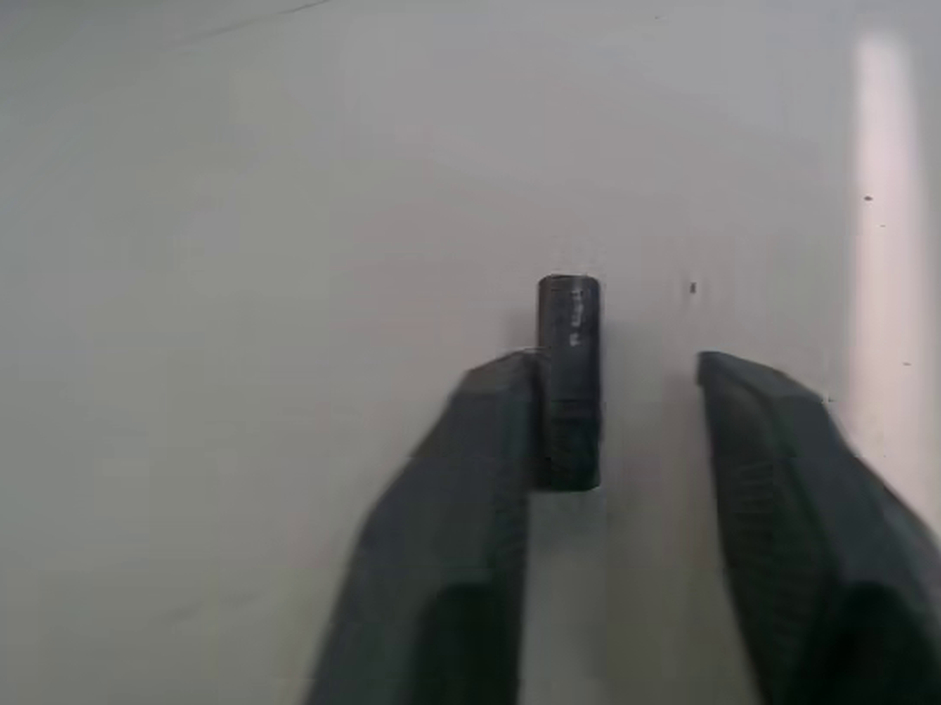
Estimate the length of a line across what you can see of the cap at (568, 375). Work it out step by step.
Physical size ≈ 3.1 cm
Endpoints: (568, 276), (568, 491)
Size in pixels = 491 − 276 = 215 px
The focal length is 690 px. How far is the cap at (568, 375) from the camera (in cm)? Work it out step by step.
Depth = focal length × physical size ÷ size in pixels = 690 × 3.1 ÷ 215 = 9.9 cm
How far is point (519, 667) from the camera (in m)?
0.07
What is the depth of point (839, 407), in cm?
10.0
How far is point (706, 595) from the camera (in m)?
0.08
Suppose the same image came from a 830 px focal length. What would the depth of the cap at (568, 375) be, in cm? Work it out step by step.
Depth = focal length × physical size ÷ size in pixels = 830 × 3.1 ÷ 215 = 12.0 cm
